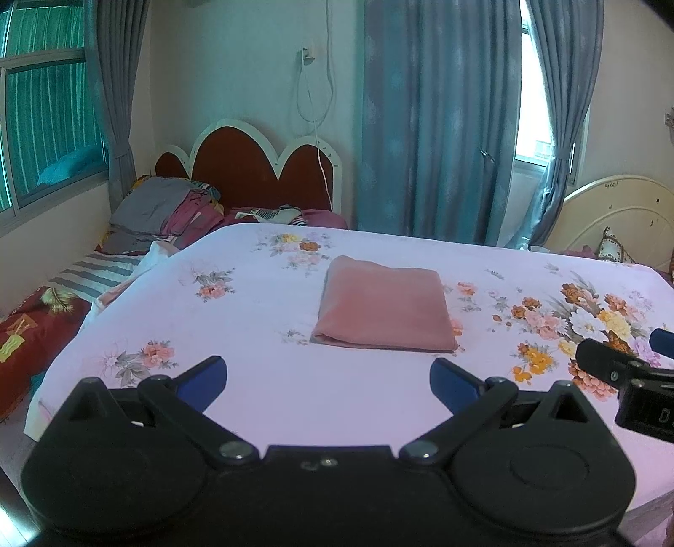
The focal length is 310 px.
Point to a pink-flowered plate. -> I can't see the pink-flowered plate here.
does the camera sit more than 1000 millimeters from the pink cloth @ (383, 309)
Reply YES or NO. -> NO
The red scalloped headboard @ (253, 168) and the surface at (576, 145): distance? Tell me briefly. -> Close to 2079 millimeters.
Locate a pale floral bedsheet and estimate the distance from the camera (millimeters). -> (261, 379), 484 millimeters
